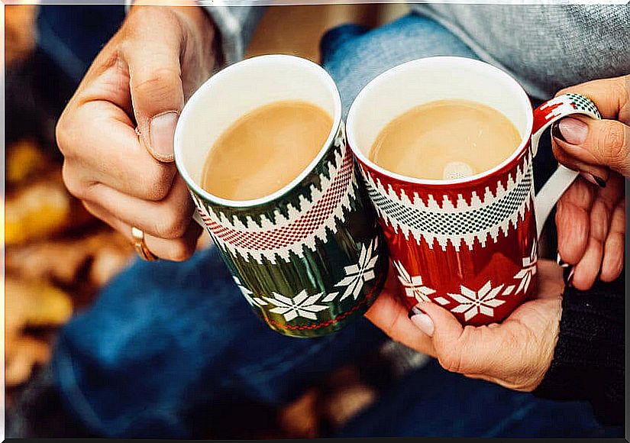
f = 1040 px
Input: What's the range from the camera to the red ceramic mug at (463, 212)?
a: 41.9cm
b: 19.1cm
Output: a
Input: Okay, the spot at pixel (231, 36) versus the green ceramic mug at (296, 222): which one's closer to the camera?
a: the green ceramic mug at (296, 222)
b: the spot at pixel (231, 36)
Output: a
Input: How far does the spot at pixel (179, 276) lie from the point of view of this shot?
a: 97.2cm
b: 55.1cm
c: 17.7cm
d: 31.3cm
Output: b
